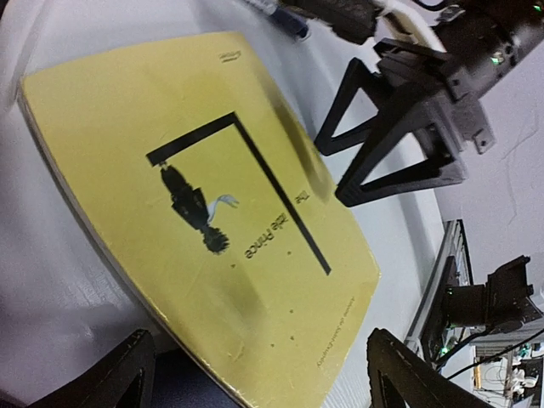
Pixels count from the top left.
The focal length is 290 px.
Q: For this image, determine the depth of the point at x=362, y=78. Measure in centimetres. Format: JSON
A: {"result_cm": 19.7}
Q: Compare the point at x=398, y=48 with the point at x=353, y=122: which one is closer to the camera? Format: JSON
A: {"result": "point at x=398, y=48"}
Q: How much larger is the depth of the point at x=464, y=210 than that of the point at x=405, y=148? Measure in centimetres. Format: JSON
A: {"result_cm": 7.0}
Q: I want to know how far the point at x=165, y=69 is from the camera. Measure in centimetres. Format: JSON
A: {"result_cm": 12.7}
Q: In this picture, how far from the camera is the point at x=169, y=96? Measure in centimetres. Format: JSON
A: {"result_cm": 12.5}
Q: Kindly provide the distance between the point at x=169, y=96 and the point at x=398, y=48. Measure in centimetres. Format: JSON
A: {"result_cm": 15.2}
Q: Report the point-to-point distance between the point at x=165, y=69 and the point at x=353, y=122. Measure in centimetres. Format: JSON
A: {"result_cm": 21.3}
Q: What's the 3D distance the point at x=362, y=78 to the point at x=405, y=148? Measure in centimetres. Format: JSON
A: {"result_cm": 23.4}
